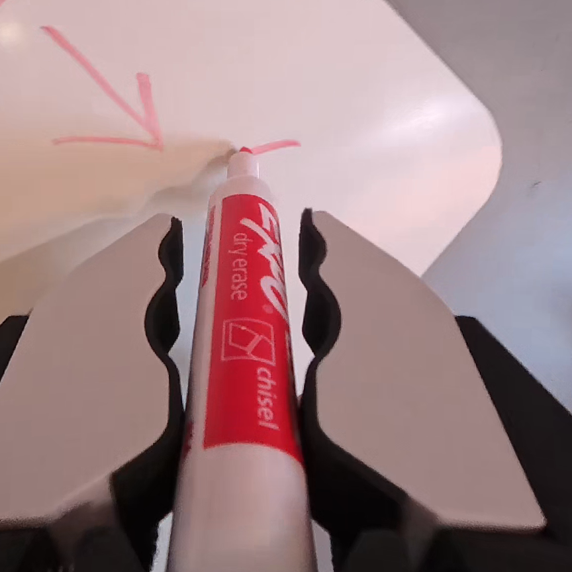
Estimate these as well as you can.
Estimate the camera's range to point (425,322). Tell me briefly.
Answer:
From where the picture was taken, point (425,322) is about 9.5 cm away.
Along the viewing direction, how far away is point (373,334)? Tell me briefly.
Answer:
The range from the camera to point (373,334) is 9.2 cm.
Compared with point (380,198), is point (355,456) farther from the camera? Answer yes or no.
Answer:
No
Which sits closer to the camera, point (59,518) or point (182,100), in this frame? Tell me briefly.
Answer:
Between point (59,518) and point (182,100), the one that comes first in depth is point (59,518).
